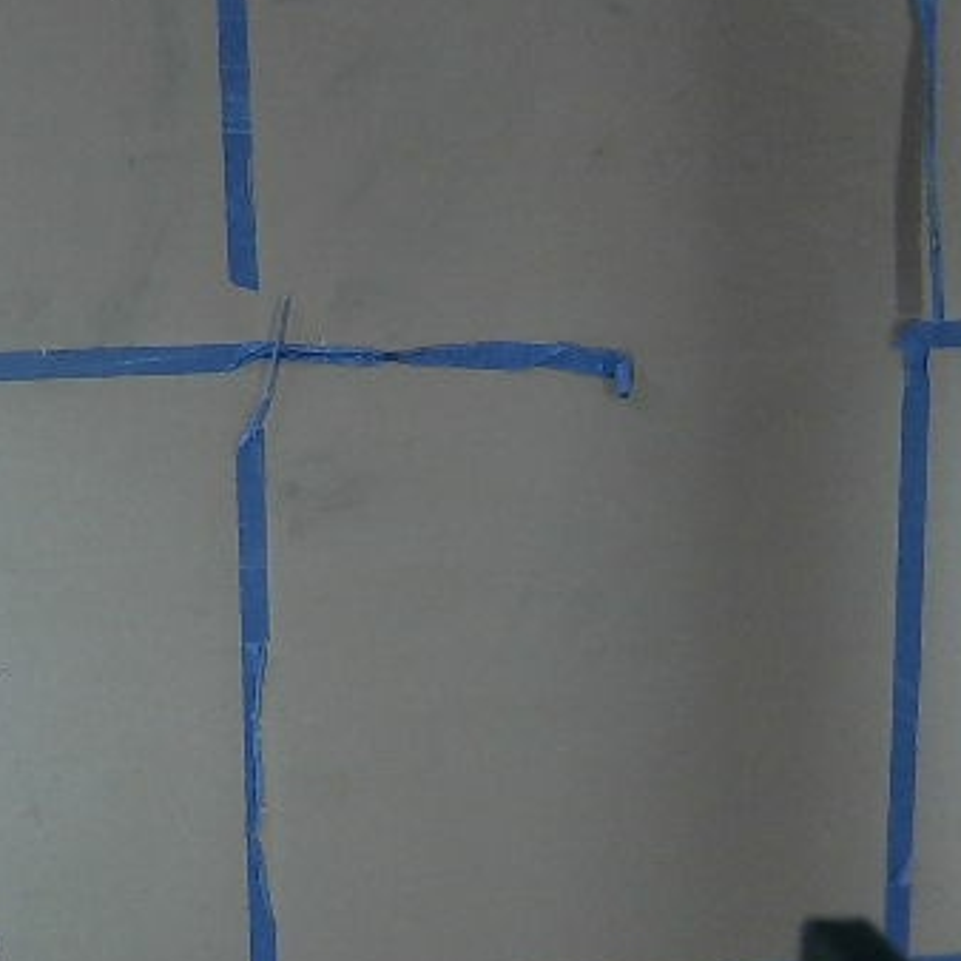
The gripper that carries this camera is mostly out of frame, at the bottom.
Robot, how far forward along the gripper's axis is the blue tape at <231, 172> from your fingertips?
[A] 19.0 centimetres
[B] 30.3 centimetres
B

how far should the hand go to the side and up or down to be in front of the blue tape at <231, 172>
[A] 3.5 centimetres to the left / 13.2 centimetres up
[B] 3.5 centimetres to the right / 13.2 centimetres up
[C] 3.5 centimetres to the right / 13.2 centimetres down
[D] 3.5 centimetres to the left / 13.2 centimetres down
A

